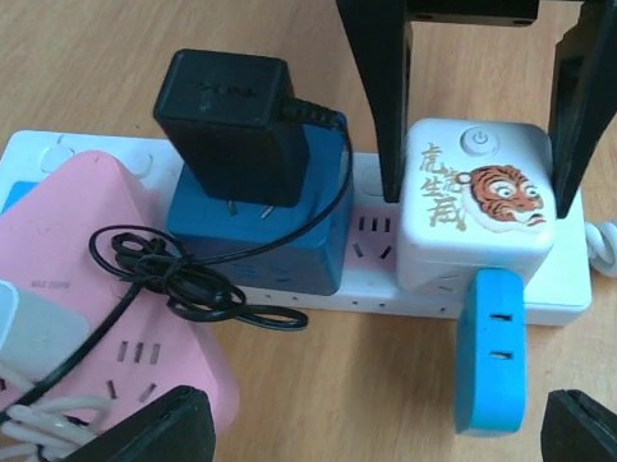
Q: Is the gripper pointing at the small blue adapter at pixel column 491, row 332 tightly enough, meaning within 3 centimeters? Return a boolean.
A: false
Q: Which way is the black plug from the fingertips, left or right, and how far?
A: 4.4 centimeters to the left
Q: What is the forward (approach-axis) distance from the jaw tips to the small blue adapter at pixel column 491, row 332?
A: 6.4 centimeters
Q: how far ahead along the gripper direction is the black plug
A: 6.9 centimeters
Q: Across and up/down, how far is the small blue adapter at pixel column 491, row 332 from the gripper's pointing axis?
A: 3.6 centimeters to the right and 2.7 centimeters down
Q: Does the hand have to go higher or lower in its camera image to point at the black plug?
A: up
